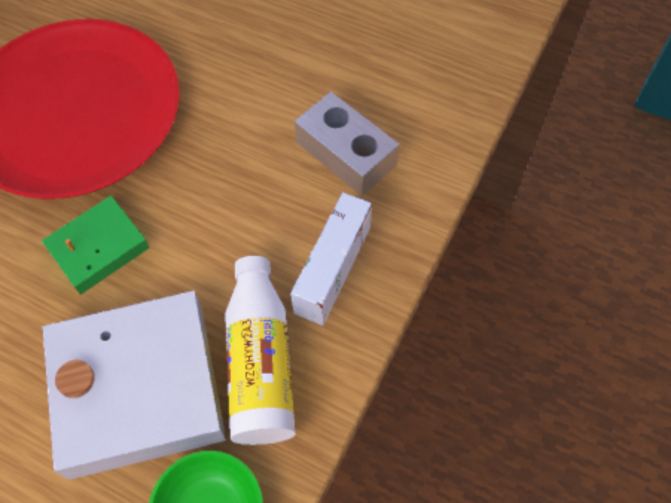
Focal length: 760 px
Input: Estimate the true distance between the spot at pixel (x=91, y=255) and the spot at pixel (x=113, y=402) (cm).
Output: 14.3
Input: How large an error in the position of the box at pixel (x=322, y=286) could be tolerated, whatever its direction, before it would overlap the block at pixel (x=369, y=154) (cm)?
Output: 2.7
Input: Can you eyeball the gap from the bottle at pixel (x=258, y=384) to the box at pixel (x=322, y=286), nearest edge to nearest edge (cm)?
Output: 0.7
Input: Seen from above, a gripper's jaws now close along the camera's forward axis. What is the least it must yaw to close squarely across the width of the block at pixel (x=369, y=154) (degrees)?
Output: 44
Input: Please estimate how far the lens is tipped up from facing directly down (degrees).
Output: 27
